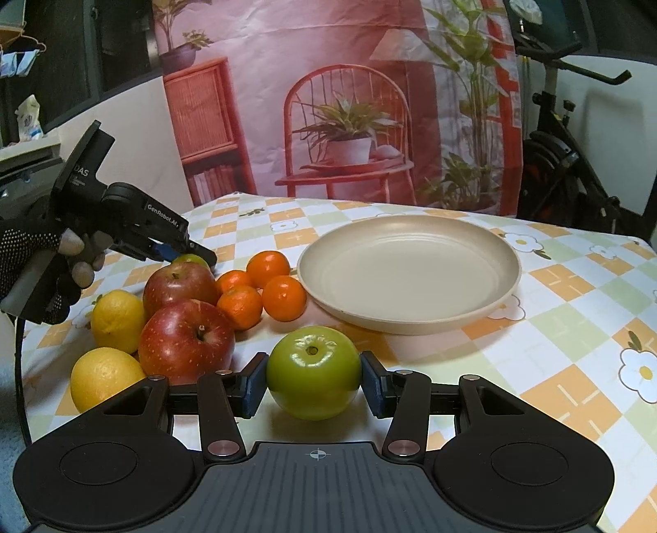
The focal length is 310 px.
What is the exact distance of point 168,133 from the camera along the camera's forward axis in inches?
40.44

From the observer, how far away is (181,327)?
0.170 meters

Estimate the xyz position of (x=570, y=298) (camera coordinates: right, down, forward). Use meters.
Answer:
(0.225, 0.010, 0.201)

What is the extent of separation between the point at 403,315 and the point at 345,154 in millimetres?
814

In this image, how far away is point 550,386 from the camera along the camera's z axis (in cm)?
14.0

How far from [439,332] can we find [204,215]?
1.740ft

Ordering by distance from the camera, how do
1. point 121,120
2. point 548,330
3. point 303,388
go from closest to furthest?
point 303,388, point 548,330, point 121,120

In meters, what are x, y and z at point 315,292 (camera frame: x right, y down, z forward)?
(0.001, 0.004, 0.248)

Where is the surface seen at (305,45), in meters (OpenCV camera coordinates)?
(-0.027, -0.724, 0.708)

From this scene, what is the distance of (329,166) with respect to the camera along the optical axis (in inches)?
36.24

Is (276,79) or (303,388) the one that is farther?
(276,79)

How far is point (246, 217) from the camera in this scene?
51.6 centimetres

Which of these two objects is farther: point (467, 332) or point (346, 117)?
point (346, 117)

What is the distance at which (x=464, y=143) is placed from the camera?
0.916 m

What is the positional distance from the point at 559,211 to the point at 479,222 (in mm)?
941

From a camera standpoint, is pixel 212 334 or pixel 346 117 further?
pixel 346 117

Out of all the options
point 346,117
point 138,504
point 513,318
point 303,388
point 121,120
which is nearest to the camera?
point 138,504

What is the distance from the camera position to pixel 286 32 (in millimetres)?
678

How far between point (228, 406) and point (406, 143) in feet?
3.367

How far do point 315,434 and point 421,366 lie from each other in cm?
7.9

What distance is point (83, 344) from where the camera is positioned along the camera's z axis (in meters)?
0.258

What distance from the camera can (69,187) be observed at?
0.537ft

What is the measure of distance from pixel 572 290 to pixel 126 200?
39.2 centimetres
